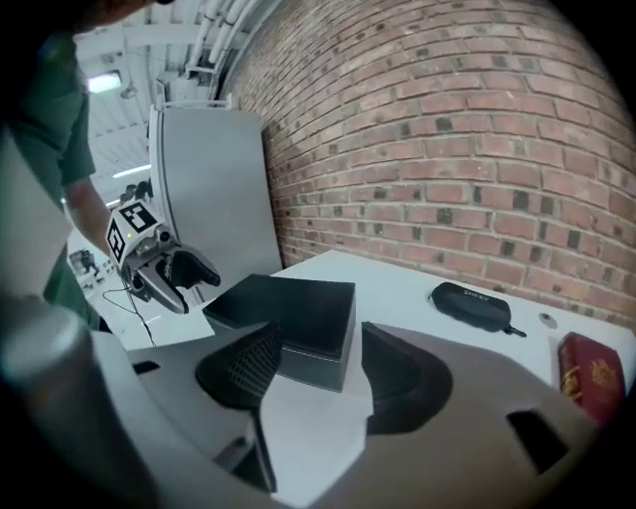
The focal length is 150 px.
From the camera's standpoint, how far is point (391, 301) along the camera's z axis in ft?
1.00

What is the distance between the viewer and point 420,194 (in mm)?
347

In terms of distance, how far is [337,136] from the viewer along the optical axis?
458 mm

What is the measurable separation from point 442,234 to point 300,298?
39.3cm

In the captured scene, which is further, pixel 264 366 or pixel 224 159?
pixel 224 159

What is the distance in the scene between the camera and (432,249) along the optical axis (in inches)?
14.31

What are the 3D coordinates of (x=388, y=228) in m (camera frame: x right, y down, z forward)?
(0.213, -0.069, 0.447)

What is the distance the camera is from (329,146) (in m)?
0.50

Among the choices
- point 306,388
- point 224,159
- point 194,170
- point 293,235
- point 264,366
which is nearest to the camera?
point 264,366

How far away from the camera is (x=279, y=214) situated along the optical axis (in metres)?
0.90

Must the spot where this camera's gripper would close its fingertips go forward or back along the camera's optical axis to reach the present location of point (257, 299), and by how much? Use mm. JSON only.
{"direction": "forward", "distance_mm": 96}

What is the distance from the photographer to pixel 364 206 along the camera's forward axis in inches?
19.05

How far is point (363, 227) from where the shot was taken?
1.684ft

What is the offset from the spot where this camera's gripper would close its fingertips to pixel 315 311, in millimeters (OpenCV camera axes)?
(1, 22, 68)

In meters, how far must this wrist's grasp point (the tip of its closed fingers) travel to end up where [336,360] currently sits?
0.06

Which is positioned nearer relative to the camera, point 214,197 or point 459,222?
point 459,222

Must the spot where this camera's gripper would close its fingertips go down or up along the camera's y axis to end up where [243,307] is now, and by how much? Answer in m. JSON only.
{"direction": "down", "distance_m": 0.027}

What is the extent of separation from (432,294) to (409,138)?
0.39 metres

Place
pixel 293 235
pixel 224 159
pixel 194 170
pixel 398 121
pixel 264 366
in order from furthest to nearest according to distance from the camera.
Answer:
pixel 293 235, pixel 224 159, pixel 194 170, pixel 398 121, pixel 264 366

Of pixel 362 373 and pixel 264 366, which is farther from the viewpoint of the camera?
pixel 362 373

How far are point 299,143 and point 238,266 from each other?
2.231 feet

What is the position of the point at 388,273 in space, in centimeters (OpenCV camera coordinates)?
(20.0, 7.1, 42.0)

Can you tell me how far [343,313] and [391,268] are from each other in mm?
340

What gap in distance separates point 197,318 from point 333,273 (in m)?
0.39

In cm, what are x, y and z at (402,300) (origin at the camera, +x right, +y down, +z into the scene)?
(18.4, 11.4, 30.2)

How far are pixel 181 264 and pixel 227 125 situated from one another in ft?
2.44

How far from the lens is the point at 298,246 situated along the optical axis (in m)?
0.85
